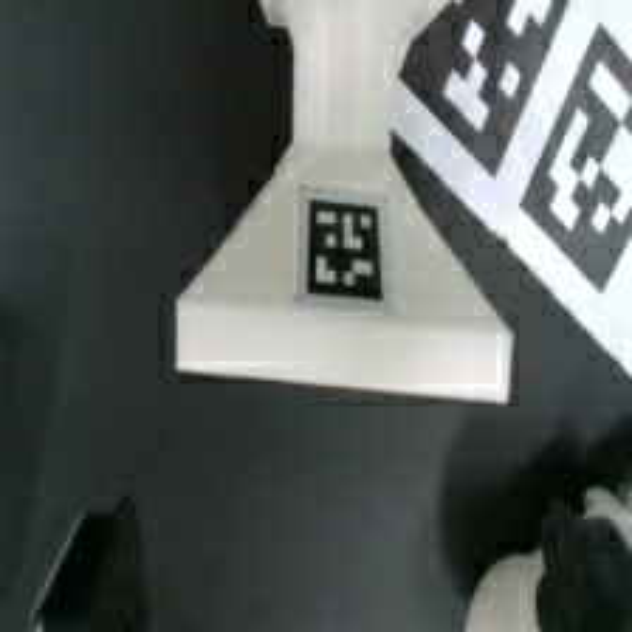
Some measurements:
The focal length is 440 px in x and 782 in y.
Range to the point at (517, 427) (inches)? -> The camera is 8.8 inches from the point at (517, 427).
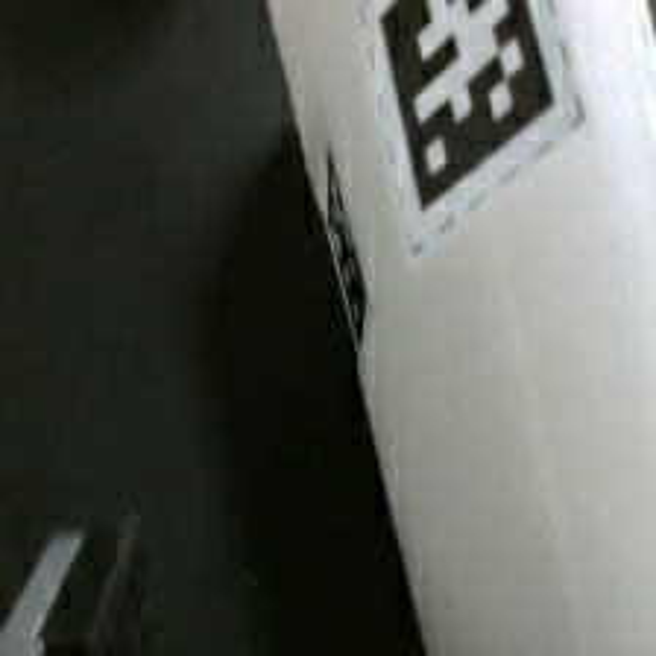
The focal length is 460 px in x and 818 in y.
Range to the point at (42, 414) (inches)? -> The camera is 4.1 inches from the point at (42, 414).
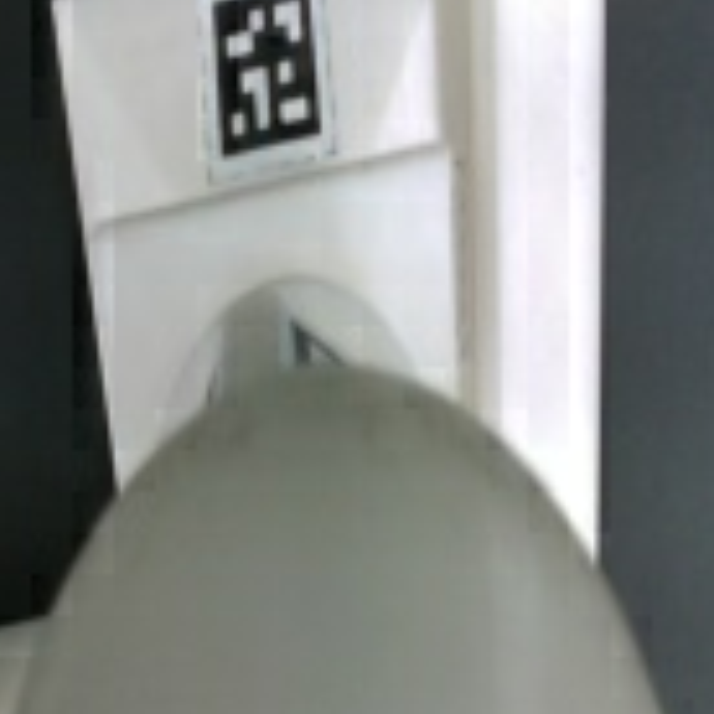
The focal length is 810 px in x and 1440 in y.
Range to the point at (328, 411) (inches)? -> The camera is 2.8 inches from the point at (328, 411).
